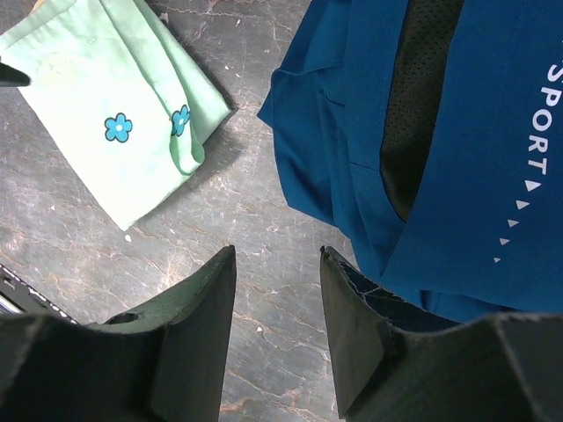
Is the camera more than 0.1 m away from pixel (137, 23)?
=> yes
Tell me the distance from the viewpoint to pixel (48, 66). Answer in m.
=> Relative to the camera, pixel (48, 66) sits at a depth of 0.284 m.
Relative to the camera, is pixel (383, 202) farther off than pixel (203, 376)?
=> yes
